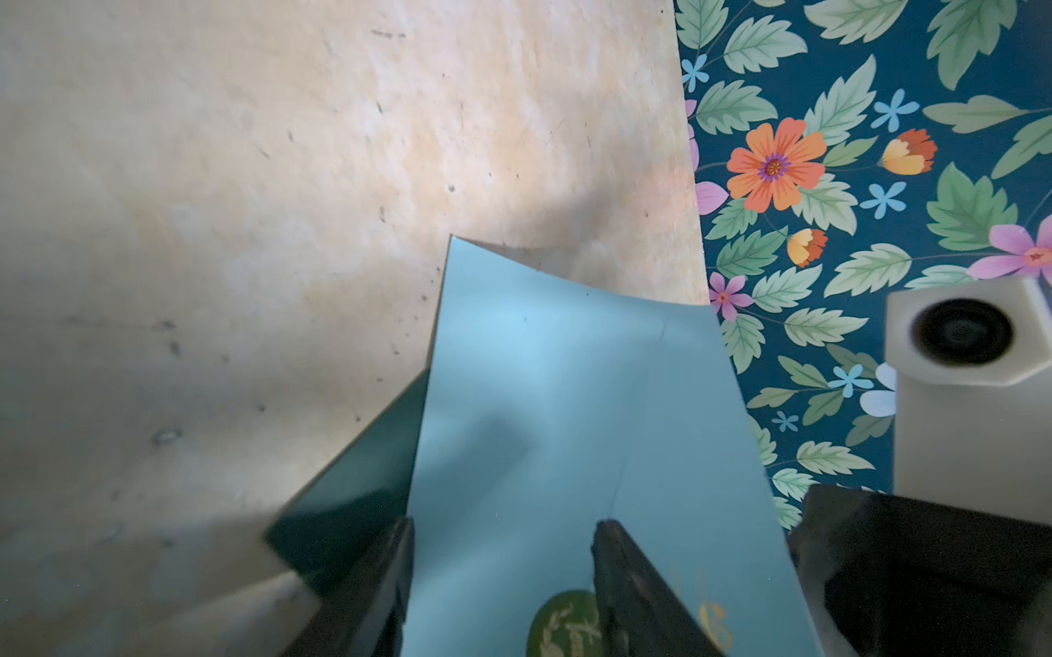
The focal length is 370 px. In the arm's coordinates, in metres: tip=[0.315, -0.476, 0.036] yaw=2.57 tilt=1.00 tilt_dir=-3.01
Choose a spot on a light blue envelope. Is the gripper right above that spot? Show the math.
Light blue envelope: at (571, 370)
Going straight down, the gripper lands at: (475, 525)
Gap right in the picture ≈ 0.054 m
Gap up in the picture ≈ 0.041 m
Picture right, in the arm's axes = (cos(yaw), sin(yaw)) = (cos(2.57), sin(2.57)) = (-0.841, 0.541)
Picture up, in the arm's axes = (-sin(yaw), cos(yaw)) = (-0.541, -0.841)
Move = gap right × picture right + gap up × picture up = 0.054 × (-0.841, 0.541) + 0.041 × (-0.541, -0.841) = (-0.068, -0.005) m
Target = tip + move = (0.315, -0.476) + (-0.068, -0.005) = (0.247, -0.481) m
Length of the move = √((-0.068)² + (-0.005)²) = 0.068 m
Lined up (within 0.02 m)? 0.068 ≥ 0.02, so no
